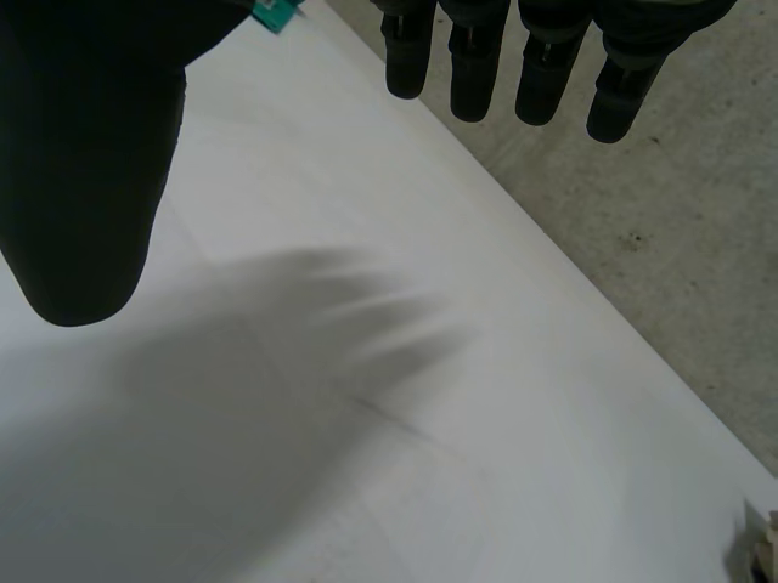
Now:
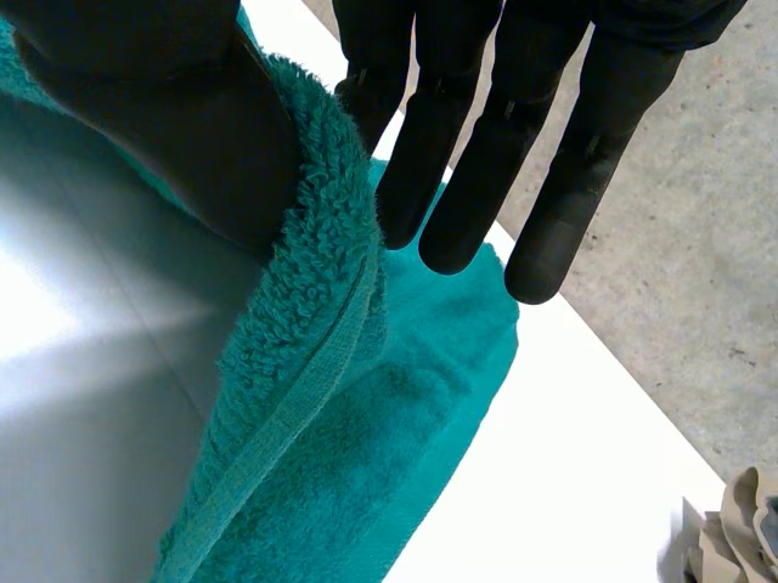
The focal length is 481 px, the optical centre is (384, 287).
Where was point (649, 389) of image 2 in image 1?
[700, 391]
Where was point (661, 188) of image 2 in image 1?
[708, 187]
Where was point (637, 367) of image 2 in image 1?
[687, 369]
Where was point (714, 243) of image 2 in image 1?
[766, 241]
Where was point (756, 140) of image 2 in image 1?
out of view
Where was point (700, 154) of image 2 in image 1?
[749, 151]
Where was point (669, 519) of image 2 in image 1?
[730, 517]
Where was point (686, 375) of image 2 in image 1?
[740, 378]
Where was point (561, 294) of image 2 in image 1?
[603, 294]
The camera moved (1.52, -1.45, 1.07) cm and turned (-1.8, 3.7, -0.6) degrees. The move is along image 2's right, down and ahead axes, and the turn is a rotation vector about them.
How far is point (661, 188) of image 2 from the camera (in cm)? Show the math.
Match in image 1: (708, 187)
Lens distortion: small
Corrected for the turn = (708, 187) rotated by (1.8, -3.7, 0.6) degrees = (668, 179)
Parallax in y = 179 - 188 = -9 px, too small to triangulate
Depth by eye ≈ 55.2 cm
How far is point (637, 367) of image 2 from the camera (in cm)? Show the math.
Match in image 1: (687, 369)
Lens distortion: small
Corrected for the turn = (687, 369) rotated by (1.8, -3.7, 0.6) degrees = (643, 354)
Parallax in y = 354 - 367 = -13 px
Pixels from centre = 354 - 287 = 67 px
Depth = (focal length · move down - pixels from centre · move ahead) / parallax = (481 · (-1.45) - 67 · 1.07) / (-13) = (-697.45 - 71.69) / (-13) = -769.14 / (-13) = 59.2 cm
